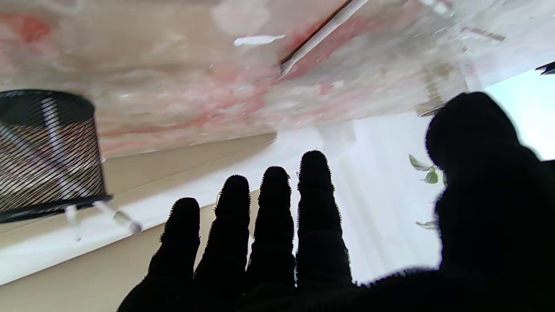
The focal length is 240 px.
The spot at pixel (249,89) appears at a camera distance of 11.9 in.
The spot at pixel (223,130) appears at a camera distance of 18.3 in.
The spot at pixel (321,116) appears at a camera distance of 21.2 in.
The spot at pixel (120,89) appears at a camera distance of 8.9 in.
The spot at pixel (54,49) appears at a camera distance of 6.1 in.
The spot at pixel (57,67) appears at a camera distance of 6.7 in.
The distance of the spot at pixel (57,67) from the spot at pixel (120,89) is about 2.3 in.
